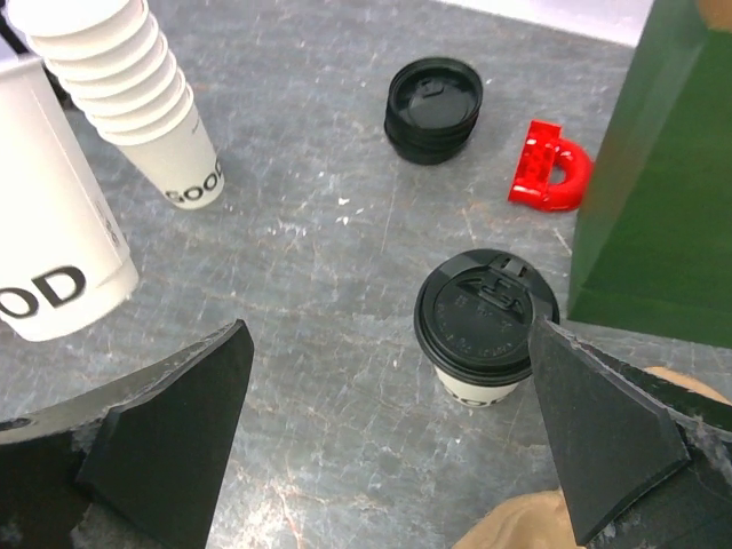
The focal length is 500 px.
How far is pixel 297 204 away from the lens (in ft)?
1.69

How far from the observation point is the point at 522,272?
0.997ft

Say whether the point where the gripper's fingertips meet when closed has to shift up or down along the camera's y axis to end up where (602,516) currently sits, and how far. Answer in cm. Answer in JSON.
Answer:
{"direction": "down", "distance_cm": 3.1}

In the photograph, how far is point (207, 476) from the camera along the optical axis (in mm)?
117

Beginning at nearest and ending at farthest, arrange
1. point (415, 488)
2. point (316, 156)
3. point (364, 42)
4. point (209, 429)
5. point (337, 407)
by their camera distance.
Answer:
point (209, 429) → point (415, 488) → point (337, 407) → point (316, 156) → point (364, 42)

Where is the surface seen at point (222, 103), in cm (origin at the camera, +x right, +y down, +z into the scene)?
(-17.5, -21.0, 61.6)

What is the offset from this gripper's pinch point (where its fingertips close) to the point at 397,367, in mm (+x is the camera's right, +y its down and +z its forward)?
(19, 60, 261)

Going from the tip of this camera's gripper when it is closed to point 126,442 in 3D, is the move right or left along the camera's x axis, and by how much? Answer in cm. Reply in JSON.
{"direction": "left", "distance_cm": 4.6}

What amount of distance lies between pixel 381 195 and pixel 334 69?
0.22 m

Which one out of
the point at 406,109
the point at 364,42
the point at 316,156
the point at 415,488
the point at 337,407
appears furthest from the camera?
the point at 364,42

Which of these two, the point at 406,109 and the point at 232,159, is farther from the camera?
the point at 232,159

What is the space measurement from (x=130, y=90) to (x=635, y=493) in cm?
42.7

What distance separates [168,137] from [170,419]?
15.66 inches

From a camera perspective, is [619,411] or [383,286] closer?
[619,411]

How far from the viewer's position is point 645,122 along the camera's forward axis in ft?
0.82

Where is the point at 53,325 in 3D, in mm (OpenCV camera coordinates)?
(-149, 24, 244)

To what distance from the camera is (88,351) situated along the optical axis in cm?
46.2

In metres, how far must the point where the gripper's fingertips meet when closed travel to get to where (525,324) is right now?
0.17

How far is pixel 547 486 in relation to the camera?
0.35 metres

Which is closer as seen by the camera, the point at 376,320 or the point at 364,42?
the point at 376,320

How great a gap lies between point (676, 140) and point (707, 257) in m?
0.10

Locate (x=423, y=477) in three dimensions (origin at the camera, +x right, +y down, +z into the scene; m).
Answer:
(0.043, 0.151, 0.364)

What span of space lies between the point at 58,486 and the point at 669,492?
3.43 inches

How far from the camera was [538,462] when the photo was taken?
1.170 ft

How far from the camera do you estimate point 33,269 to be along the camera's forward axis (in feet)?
0.74

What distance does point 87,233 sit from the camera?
23.6 cm

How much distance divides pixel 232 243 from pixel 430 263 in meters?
0.20
